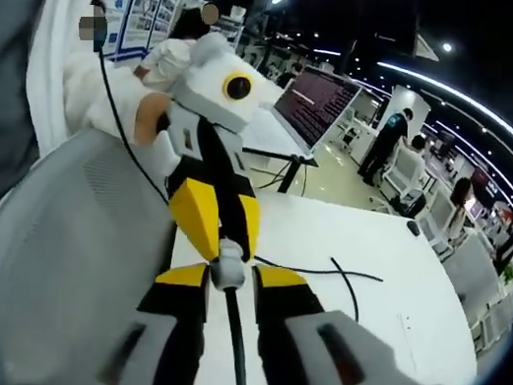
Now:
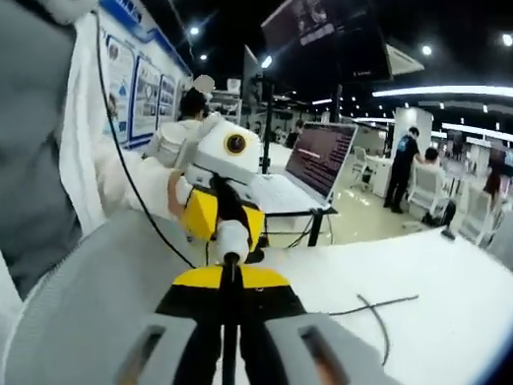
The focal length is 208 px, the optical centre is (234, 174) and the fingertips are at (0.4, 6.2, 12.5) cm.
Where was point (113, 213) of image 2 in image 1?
[76, 132]
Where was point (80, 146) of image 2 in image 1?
[51, 53]
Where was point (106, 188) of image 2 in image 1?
[69, 103]
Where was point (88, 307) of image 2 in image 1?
[47, 244]
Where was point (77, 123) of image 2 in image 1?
[53, 29]
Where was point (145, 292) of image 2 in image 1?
[116, 228]
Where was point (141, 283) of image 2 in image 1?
[111, 216]
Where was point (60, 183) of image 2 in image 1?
[23, 91]
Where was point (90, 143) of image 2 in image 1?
[62, 53]
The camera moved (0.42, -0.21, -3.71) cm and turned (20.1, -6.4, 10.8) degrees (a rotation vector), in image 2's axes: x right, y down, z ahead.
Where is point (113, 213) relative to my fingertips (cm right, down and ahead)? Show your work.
In image 1: (76, 132)
Lens distortion: too large to triangulate
Estimated depth ~ 27.4 cm
Right of the camera ~ -18.3 cm
Down from the camera ~ 5.9 cm
From the fingertips = (right, down, depth) - fingertips = (-18.3, 5.9, 27.4) - (0.4, 6.2, 12.5) = (-18.7, -0.3, 14.9) cm
Between the fingers? no
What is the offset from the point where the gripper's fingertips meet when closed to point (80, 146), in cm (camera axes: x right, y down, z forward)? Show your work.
In image 1: (51, 53)
Lens distortion: too large to triangulate
Estimated depth ~ 21.2 cm
Right of the camera ~ -19.8 cm
Down from the camera ~ -3.6 cm
From the fingertips = (right, down, depth) - fingertips = (-19.8, -3.6, 21.2) - (0.4, 6.2, 12.5) = (-20.2, -9.8, 8.7) cm
Between the fingers? no
